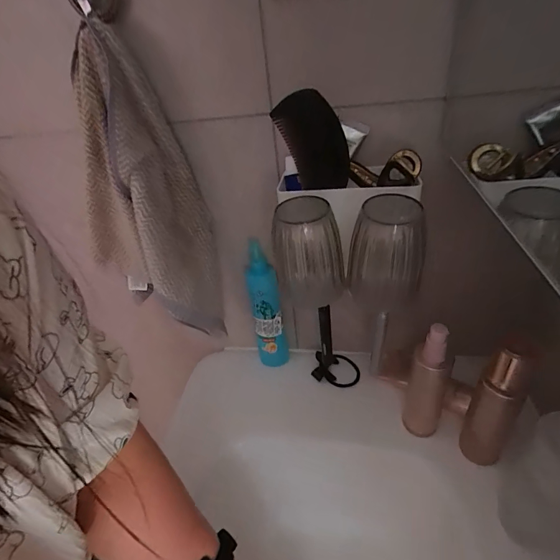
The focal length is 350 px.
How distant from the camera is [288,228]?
0.317 metres

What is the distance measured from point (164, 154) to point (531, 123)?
1.226 ft

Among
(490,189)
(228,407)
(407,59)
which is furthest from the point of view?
(228,407)

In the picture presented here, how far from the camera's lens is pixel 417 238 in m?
0.323

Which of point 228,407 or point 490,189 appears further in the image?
point 228,407

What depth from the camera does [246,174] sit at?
442mm

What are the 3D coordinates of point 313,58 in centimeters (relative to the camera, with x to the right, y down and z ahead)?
(2.5, -16.9, 26.9)

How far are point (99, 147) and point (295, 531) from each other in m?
0.484

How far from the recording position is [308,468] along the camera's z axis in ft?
1.464

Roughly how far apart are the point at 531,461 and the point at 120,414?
334 millimetres

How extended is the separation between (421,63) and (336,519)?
485mm

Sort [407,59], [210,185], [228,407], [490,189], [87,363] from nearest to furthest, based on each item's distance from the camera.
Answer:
[87,363] < [407,59] < [490,189] < [210,185] < [228,407]

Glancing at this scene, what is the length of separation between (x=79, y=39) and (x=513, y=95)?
1.347ft

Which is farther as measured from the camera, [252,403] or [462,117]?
[252,403]

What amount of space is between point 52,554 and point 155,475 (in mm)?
105

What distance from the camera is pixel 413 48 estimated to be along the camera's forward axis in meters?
0.246

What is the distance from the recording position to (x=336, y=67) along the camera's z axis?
10.16 inches

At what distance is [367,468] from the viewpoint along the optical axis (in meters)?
0.432

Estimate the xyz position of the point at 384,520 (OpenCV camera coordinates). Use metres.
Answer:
(0.121, 0.278, 0.407)

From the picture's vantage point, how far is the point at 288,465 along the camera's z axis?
0.450 m

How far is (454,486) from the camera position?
0.396 meters

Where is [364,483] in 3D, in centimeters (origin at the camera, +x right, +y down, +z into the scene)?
(10.3, 24.6, 42.7)

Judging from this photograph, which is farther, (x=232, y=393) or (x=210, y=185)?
(x=232, y=393)
